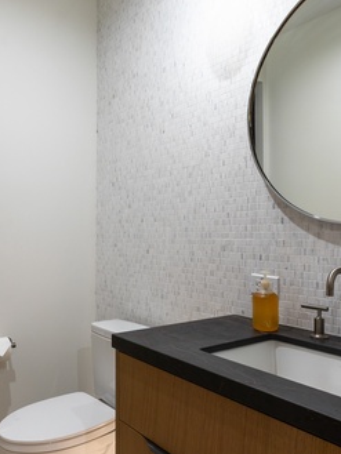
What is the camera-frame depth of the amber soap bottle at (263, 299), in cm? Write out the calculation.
Opposite edges: (265, 273), (265, 333)
True size across the line of sight ≈ 17.4 cm
Size in the image = 333 − 273 = 60 px
Focal length ≈ 420 px
Depth = focal length × true size ÷ size in the image = 420 × 17.4 ÷ 60 = 121.8 cm
